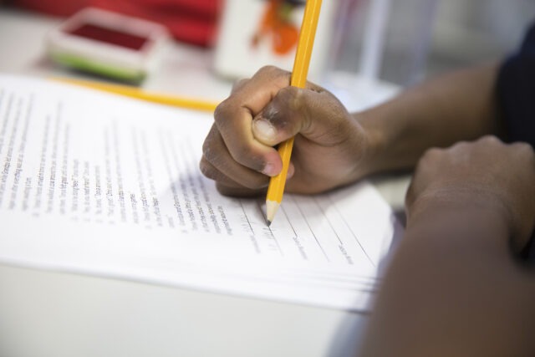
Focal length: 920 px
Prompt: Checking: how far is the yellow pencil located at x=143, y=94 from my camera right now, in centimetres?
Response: 72.1 cm

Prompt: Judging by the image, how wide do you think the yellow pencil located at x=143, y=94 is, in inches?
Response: 0.3 in

